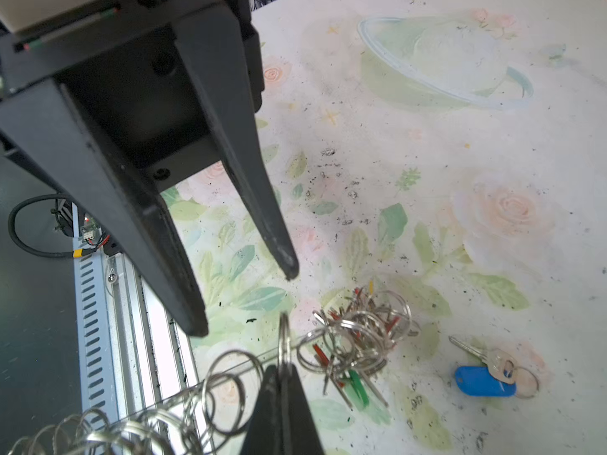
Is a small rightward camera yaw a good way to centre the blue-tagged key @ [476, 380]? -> Yes.
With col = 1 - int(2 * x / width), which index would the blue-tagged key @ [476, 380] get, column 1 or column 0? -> Column 0.
